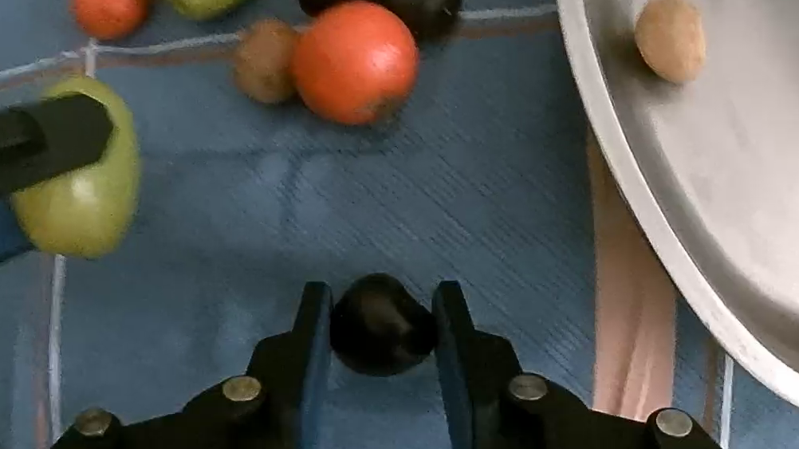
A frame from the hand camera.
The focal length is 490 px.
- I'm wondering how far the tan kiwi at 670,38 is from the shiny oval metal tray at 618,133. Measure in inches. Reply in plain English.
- Somewhere around 1.8 inches.
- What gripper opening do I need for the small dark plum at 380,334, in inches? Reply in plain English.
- Around 1.0 inches, I'd say.
